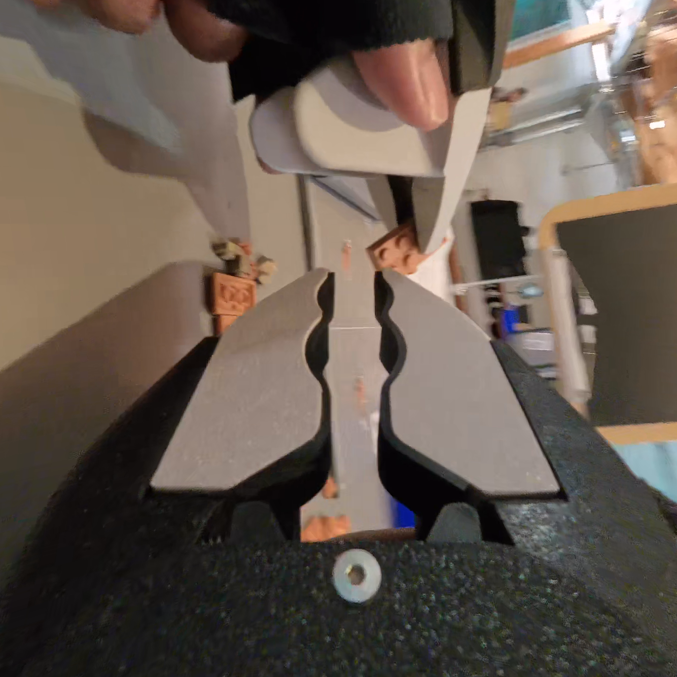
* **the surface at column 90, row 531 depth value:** 2.4 inches.
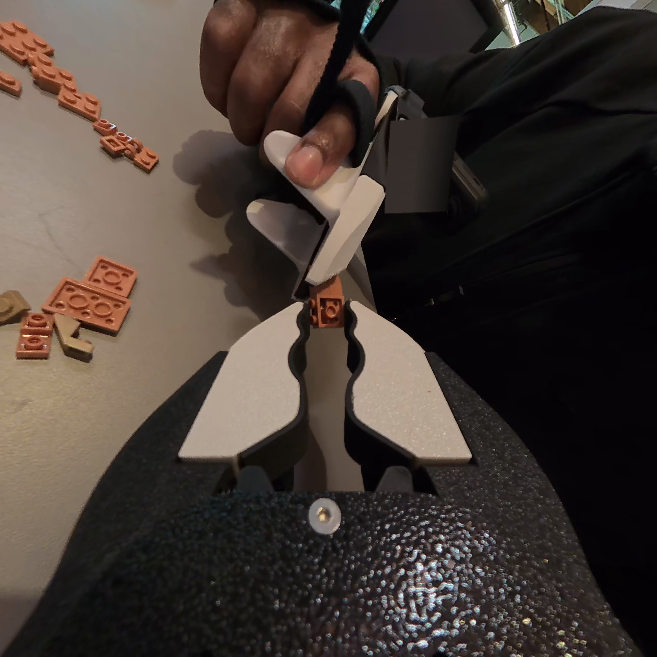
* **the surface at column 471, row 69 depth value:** 11.8 inches.
